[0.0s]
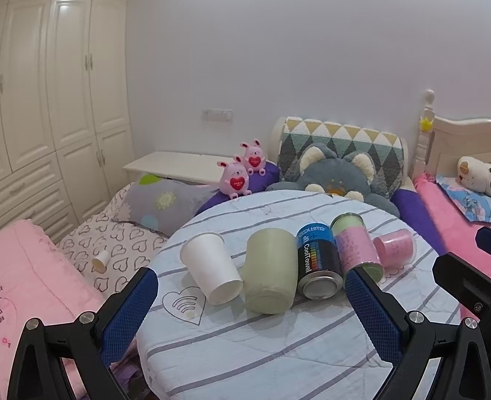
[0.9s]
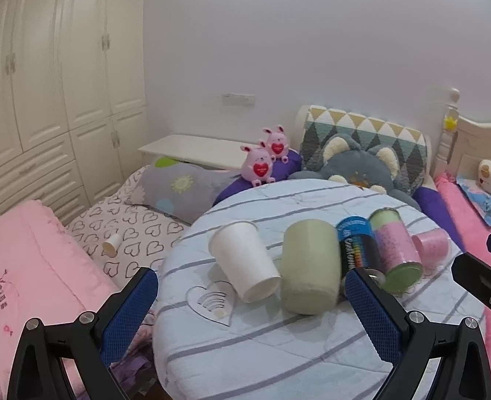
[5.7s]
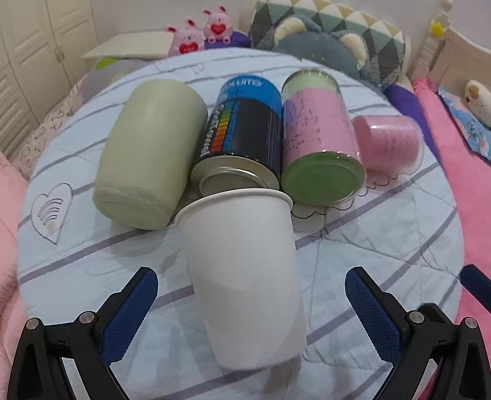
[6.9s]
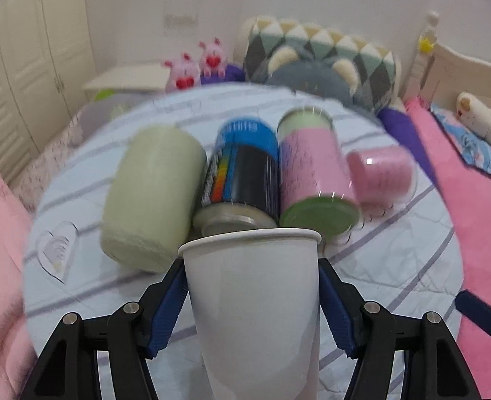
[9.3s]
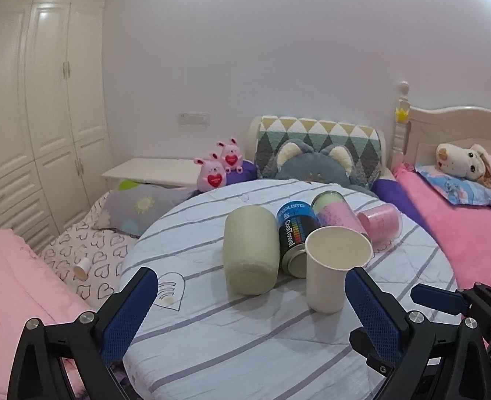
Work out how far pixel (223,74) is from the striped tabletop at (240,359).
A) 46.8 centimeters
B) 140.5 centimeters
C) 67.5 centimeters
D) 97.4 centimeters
B) 140.5 centimeters

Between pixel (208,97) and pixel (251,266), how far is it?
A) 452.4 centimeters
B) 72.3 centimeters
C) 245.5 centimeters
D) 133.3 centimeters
D) 133.3 centimeters

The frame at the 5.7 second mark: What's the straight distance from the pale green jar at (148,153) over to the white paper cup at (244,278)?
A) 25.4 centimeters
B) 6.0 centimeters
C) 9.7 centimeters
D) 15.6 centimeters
C) 9.7 centimeters

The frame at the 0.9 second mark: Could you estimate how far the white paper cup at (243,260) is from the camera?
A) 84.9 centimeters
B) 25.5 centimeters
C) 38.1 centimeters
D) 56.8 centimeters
B) 25.5 centimeters

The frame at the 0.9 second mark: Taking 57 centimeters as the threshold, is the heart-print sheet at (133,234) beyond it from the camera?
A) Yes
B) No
A) Yes

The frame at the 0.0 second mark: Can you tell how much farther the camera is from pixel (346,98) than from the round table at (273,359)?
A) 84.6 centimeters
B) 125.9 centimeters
A) 84.6 centimeters

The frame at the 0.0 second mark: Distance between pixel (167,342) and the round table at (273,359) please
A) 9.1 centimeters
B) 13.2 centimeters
B) 13.2 centimeters

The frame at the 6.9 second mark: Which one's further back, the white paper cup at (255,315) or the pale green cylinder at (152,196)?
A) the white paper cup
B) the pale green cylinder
B) the pale green cylinder

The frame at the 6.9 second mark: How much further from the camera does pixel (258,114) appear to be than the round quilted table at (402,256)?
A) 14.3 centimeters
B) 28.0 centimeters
A) 14.3 centimeters

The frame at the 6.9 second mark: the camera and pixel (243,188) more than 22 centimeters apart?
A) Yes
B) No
B) No

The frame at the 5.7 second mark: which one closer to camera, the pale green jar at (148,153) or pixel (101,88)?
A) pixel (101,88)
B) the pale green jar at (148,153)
B) the pale green jar at (148,153)

